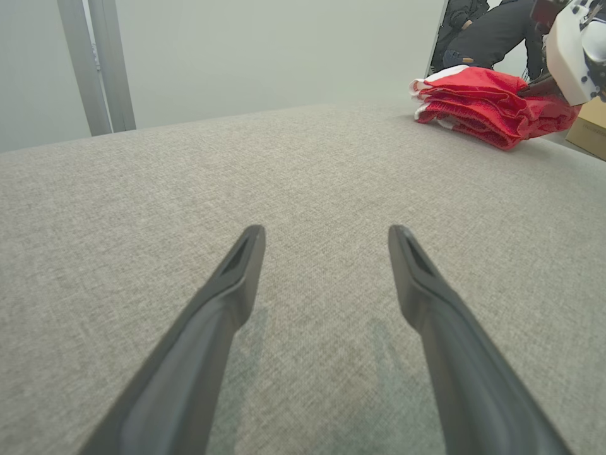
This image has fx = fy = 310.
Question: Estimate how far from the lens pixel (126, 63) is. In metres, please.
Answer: Approximately 0.515 metres

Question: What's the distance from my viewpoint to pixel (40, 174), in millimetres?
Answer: Approximately 182 millimetres

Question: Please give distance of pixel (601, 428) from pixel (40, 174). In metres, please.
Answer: Approximately 0.297 metres

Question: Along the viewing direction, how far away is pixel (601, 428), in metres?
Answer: Approximately 0.105 metres

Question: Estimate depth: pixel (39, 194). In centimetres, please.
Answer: Approximately 16.3 centimetres

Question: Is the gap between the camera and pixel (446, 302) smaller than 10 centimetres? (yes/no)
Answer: Yes

